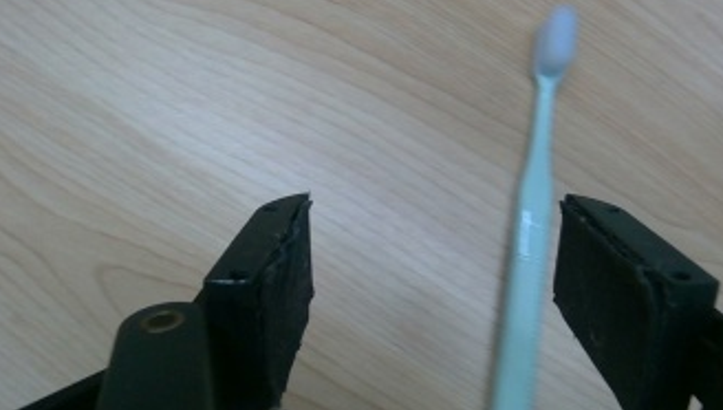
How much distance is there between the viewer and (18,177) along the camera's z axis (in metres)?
0.167

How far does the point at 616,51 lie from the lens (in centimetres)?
19.4

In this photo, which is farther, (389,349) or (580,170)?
(580,170)

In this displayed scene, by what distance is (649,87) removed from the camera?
190 mm

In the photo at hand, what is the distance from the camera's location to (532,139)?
179 mm

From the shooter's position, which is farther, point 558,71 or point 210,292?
point 558,71

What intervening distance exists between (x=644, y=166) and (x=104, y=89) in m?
0.205

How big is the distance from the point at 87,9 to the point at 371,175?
124 millimetres

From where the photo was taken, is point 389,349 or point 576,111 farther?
point 576,111

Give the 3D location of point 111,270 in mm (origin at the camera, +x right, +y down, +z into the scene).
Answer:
(-80, 21, 160)

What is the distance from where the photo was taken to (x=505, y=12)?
0.643 feet

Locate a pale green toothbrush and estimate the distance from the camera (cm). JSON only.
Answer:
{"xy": [527, 223], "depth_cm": 16.9}

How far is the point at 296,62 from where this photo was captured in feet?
0.604

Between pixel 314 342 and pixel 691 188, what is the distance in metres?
0.155

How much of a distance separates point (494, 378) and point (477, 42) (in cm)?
12.8

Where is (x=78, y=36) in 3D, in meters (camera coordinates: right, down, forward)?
(-0.104, -0.062, 0.182)

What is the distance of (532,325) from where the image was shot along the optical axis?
0.524 feet

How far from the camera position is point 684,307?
0.214 ft
